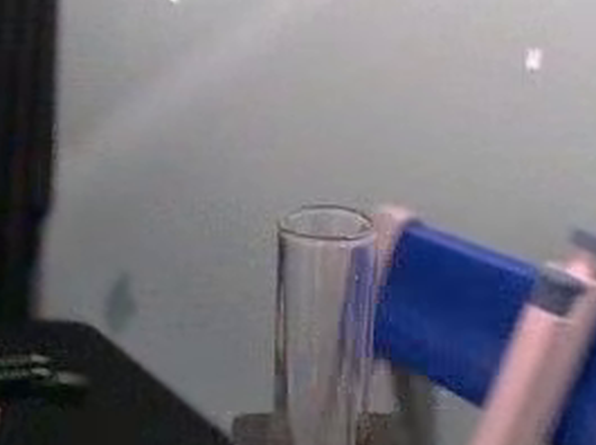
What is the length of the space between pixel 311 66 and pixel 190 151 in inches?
7.56

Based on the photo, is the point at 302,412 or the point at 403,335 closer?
the point at 302,412

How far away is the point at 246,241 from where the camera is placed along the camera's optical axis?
770 mm

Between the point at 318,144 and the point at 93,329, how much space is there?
17.36 inches

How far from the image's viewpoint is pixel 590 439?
0.36 m

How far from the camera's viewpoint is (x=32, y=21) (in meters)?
1.03

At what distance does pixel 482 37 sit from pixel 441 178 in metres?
0.10

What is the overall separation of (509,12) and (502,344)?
227 millimetres

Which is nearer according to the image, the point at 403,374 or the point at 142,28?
the point at 403,374

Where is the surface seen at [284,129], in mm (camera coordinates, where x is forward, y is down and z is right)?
(718, -77, -11)

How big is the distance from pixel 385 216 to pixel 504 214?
110 mm

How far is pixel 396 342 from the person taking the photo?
45.2cm

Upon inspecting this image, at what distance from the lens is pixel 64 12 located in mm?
1048

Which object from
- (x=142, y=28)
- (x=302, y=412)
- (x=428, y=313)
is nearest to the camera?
(x=302, y=412)

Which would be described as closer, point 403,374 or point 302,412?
point 302,412

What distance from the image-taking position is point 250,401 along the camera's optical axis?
0.77 m

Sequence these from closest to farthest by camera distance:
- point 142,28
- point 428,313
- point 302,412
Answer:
point 302,412, point 428,313, point 142,28

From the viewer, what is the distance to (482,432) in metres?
0.37

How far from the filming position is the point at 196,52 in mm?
817

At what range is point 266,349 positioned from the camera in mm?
752

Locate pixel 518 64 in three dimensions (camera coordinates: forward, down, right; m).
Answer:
(0.532, -0.096, 0.133)

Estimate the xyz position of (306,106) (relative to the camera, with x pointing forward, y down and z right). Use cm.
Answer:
(69.6, -9.2, 0.7)

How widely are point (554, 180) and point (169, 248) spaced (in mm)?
451
